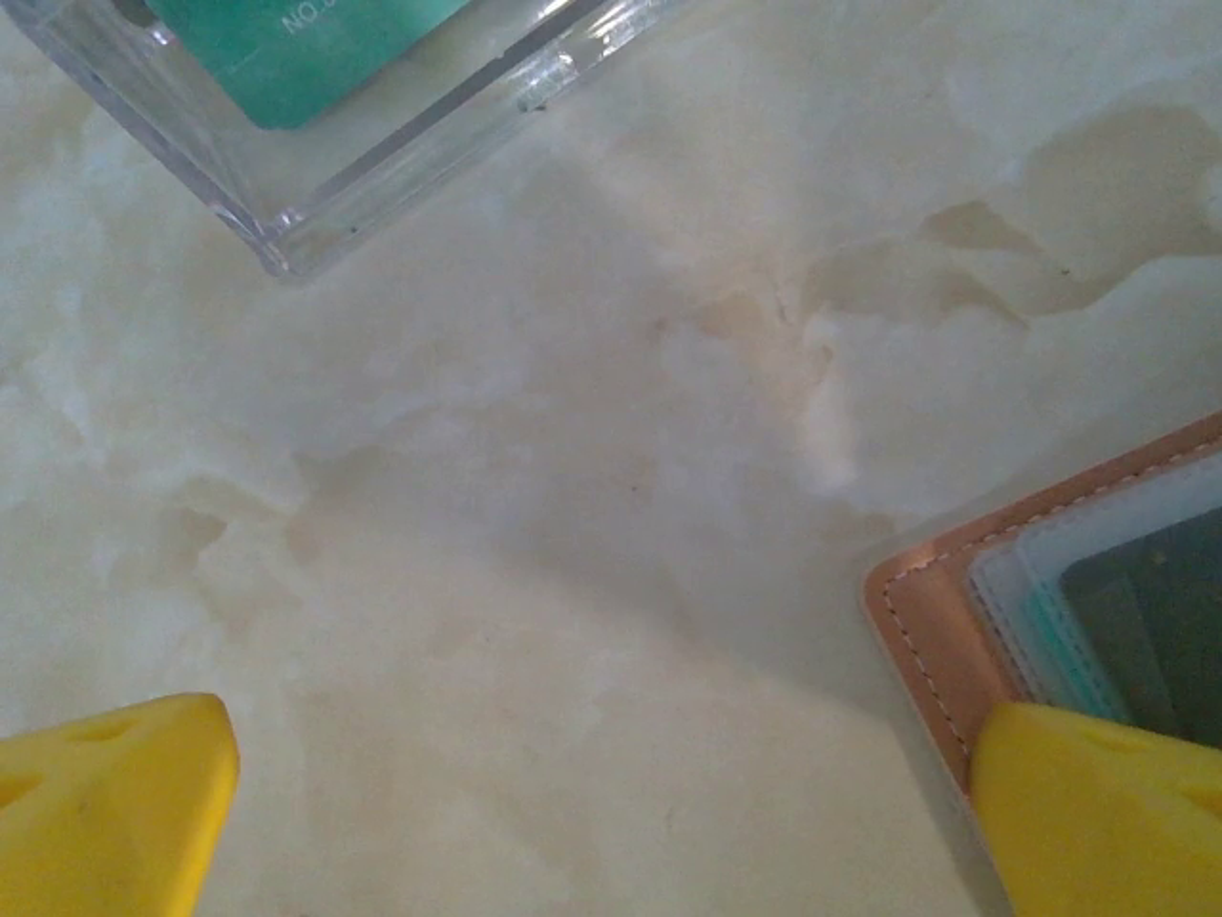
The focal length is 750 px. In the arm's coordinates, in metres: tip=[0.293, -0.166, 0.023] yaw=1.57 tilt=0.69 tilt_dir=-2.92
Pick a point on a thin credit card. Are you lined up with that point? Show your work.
Thin credit card: pixel (287, 58)
Going straight down, the gripper lands at: (621, 725)
Offset right in the image ~ -0.053 m
Offset up in the image ~ 0.104 m
Image right, in the arm's axes = (cos(yaw), sin(yaw)) = (cos(1.57), sin(1.57)) = (0.001, 1.000)
Image up, in the arm's axes = (-sin(yaw), cos(yaw)) = (-1.000, 0.001)
Move = offset right * image right + offset up * image up = -0.053 * (0.001, 1.000) + 0.104 * (-1.000, 0.001) = (-0.104, -0.053) m
Target = tip + move = (0.293, -0.166) + (-0.104, -0.053) = (0.189, -0.219) m
Length of the move = sqrt((-0.104)**2 + (-0.053)**2) = 0.117 m
Lined up (within 0.02 m)? 0.117 >= 0.02, so no
